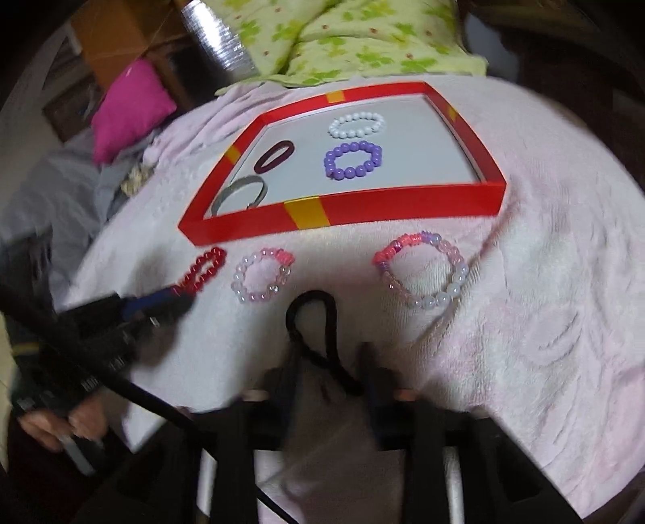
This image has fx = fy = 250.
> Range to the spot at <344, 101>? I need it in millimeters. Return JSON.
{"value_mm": 297}
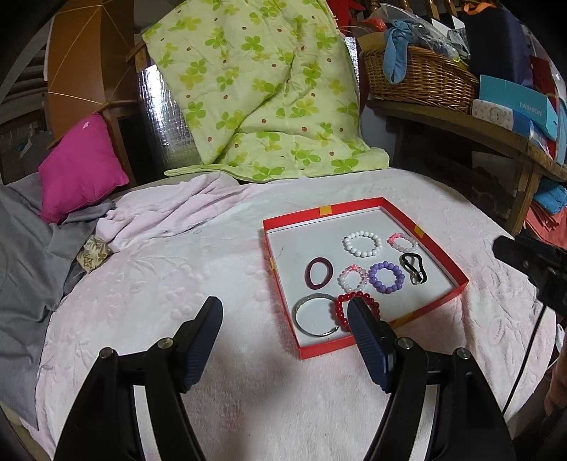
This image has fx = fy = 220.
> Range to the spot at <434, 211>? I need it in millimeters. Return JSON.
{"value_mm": 432}
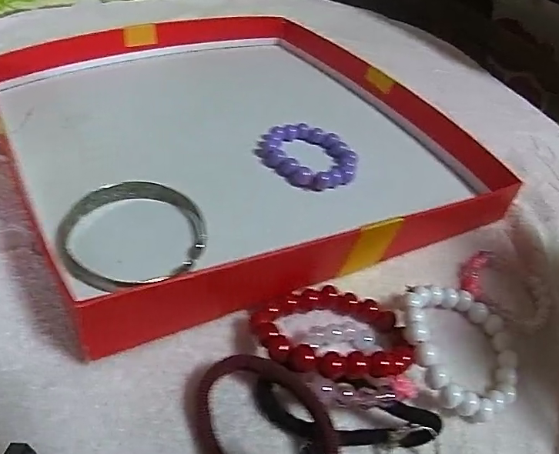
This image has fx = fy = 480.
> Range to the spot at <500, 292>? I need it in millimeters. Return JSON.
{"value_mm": 227}
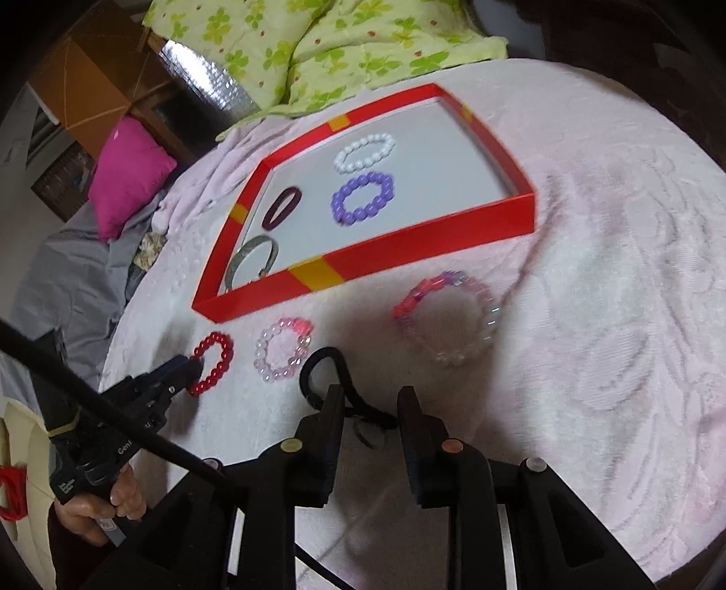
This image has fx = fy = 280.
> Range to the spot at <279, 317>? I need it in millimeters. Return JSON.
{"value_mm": 196}
